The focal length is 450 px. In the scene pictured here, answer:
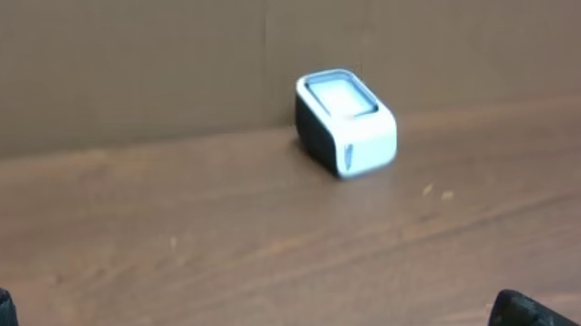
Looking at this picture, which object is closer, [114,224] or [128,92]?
[114,224]

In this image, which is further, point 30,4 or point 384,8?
point 384,8

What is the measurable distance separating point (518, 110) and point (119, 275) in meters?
0.63

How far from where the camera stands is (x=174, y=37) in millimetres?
564

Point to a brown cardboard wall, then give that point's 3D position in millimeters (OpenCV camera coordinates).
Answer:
[79, 18], at (-259, -177, 520)

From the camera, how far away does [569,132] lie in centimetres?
65.2

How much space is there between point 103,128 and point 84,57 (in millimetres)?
103

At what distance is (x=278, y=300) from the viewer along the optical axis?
37.3 centimetres

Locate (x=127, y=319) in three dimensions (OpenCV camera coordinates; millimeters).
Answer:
(-131, 126, 348)

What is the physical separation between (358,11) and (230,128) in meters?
0.24

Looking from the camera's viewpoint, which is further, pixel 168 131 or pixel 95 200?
pixel 168 131

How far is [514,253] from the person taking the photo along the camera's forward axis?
0.43 meters

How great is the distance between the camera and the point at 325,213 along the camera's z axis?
478 mm

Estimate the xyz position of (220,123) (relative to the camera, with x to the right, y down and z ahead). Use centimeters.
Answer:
(-10.2, -5.8, 64.2)

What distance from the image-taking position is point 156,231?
0.45 meters

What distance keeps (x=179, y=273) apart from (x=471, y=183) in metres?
0.34

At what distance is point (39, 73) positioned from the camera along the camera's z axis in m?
0.54

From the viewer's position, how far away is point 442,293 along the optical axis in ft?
1.26
